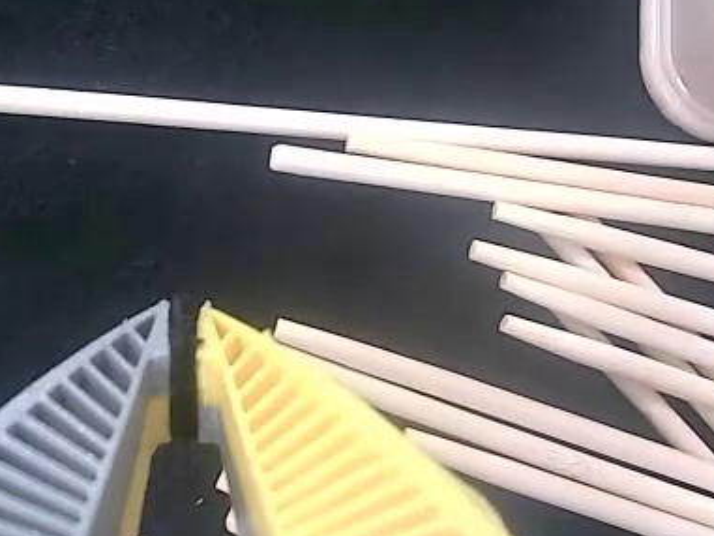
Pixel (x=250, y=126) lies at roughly 0.19 m from the camera.
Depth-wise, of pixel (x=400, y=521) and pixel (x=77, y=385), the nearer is pixel (x=400, y=521).
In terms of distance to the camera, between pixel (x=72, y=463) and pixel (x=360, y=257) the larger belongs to pixel (x=360, y=257).
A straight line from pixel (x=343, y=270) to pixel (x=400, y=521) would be 0.10 m long.
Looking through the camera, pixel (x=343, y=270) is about 0.18 m away.
